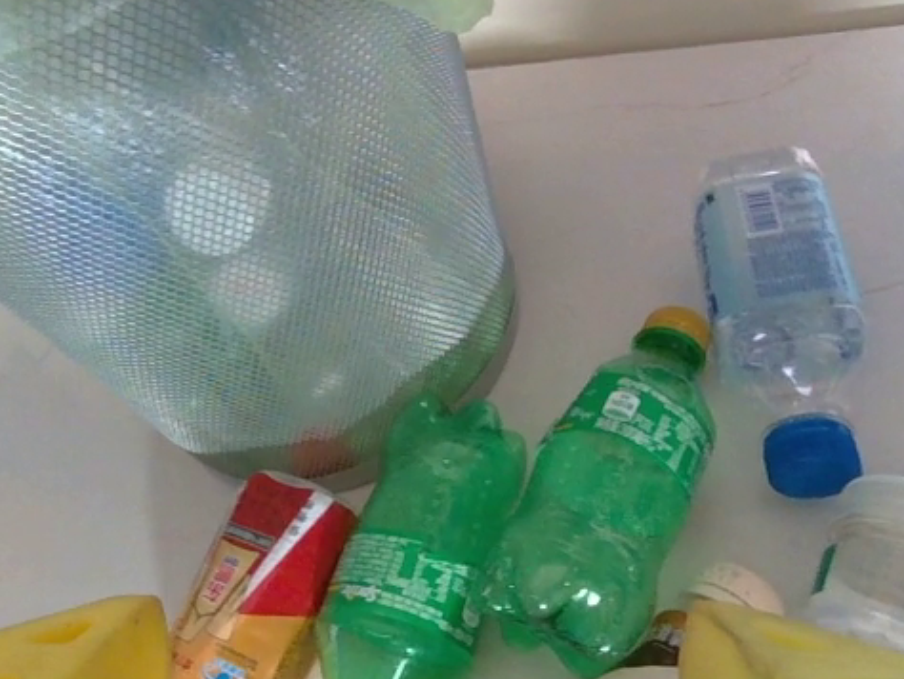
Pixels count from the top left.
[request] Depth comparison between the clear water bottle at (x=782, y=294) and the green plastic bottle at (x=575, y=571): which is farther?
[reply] The clear water bottle
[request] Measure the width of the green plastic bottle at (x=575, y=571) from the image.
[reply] 2.2 inches
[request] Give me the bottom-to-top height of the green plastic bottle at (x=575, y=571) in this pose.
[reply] 2.5 inches
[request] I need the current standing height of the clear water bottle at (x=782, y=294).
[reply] 2.2 inches
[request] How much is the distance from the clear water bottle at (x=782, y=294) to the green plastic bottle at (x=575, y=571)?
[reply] 5.6 inches
